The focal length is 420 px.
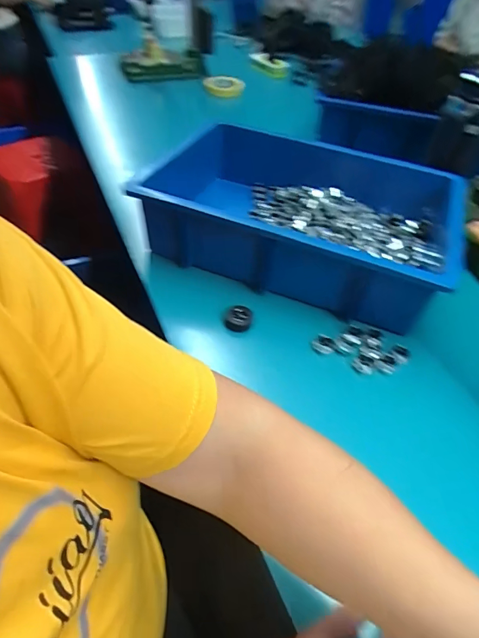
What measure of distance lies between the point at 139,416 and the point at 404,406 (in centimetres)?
38.7

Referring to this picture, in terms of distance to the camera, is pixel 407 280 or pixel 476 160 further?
pixel 476 160

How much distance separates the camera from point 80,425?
8.31 inches

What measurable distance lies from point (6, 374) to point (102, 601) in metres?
0.163

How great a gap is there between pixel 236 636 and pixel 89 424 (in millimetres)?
435

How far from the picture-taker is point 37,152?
1.934 m

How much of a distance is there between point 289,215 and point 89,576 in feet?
2.006

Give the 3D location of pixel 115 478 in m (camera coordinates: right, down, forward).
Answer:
(-0.078, 0.101, 0.263)

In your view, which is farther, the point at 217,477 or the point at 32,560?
the point at 217,477

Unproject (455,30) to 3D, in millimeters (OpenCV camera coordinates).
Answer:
(1035, -1380, 1986)

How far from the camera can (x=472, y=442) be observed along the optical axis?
48.6cm

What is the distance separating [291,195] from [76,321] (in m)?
0.624

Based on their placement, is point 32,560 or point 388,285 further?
point 388,285

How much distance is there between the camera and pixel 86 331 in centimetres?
21.9

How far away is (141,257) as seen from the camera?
0.678 metres

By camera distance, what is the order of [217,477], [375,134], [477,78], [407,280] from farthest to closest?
[375,134]
[477,78]
[407,280]
[217,477]

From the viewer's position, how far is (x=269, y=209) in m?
0.755

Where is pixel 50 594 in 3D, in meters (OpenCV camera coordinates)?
(-0.090, 0.131, 0.198)

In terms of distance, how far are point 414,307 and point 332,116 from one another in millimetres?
701

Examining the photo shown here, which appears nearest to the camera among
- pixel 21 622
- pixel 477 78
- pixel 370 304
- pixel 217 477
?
pixel 21 622

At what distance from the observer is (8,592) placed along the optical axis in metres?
0.178

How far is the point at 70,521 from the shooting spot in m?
0.206

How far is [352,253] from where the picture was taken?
0.497 m
